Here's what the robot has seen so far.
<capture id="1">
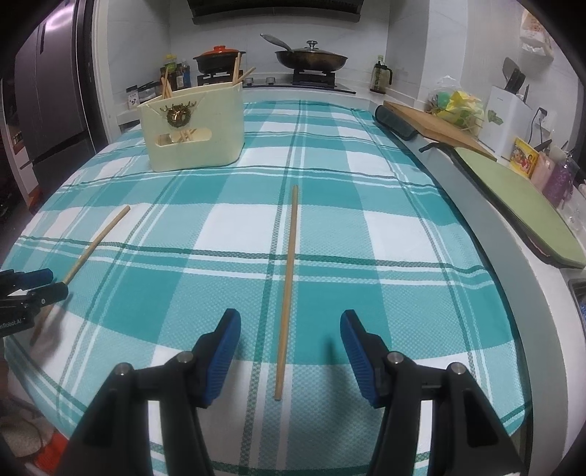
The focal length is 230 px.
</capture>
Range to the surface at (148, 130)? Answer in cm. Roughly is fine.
26 cm.

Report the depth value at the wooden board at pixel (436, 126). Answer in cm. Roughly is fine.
35 cm.

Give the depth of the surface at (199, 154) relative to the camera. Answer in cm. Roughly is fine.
30 cm.

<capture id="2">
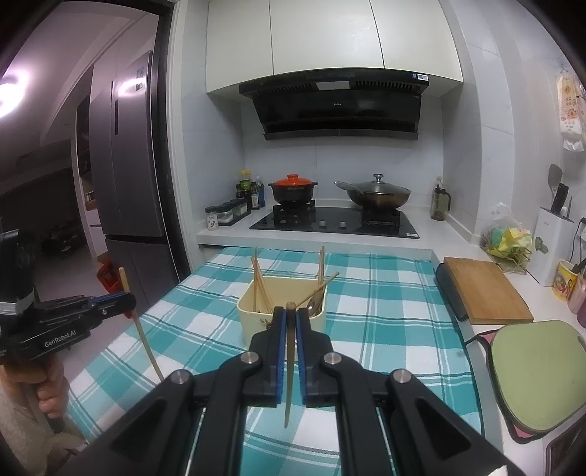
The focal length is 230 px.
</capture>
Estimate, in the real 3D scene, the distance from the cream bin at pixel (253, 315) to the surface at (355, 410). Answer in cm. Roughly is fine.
35 cm.

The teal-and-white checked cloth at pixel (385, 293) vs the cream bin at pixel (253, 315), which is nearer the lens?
The cream bin.

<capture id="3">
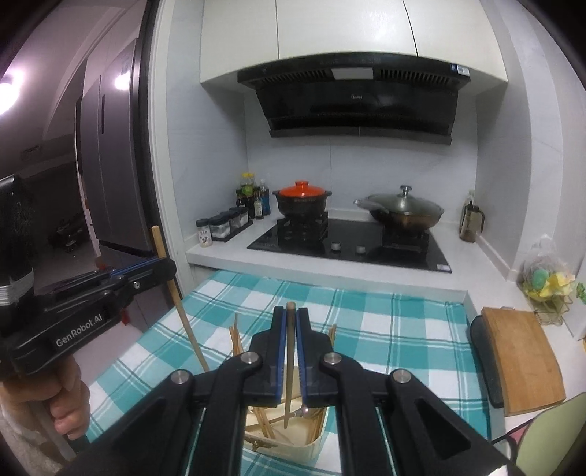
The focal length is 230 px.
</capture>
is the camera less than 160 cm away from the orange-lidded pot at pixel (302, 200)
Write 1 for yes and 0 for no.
1

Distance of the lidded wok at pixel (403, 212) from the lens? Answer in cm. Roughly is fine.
67 cm.

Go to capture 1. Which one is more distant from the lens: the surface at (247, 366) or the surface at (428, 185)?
The surface at (428, 185).

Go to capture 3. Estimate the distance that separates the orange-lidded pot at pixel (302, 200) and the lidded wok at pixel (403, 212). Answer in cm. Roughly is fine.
38 cm.

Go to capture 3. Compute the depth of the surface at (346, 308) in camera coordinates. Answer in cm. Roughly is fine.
59 cm.

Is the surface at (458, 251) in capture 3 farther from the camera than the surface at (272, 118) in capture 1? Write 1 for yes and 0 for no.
1

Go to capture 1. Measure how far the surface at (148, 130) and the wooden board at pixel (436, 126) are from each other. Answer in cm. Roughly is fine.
55 cm.

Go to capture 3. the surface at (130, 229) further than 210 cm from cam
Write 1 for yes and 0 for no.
0

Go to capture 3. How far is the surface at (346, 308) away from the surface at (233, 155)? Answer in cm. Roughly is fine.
93 cm.

